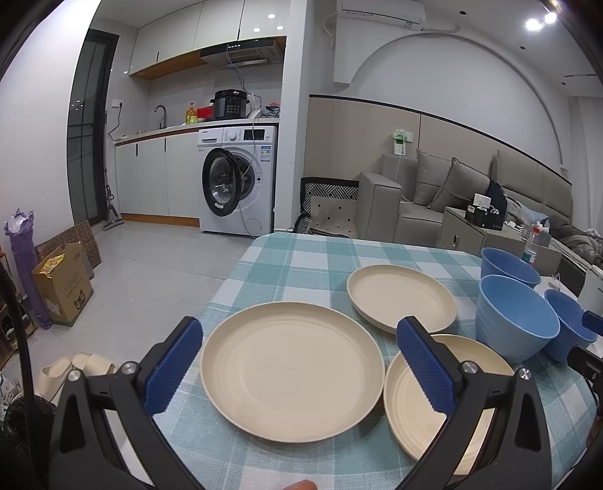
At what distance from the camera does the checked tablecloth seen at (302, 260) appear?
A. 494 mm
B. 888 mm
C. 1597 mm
A
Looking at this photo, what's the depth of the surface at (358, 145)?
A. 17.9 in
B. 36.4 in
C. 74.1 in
C
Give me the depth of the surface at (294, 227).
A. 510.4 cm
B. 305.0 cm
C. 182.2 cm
C
